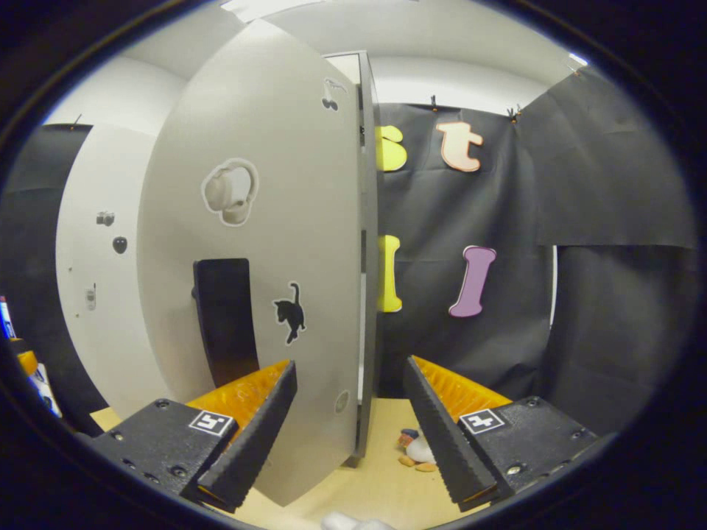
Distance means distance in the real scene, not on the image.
The distance separating the spot at <383, 107> and the spot at <355, 274> is roughly 38 in.
The image puts the spot at <402, 341> at a depth of 33 in.
The distance from the camera to the spot at <383, 107> is 32 in.
Of the two, the spot at <318, 362> and the spot at <353, 322>, the one nearest the camera is the spot at <318, 362>.
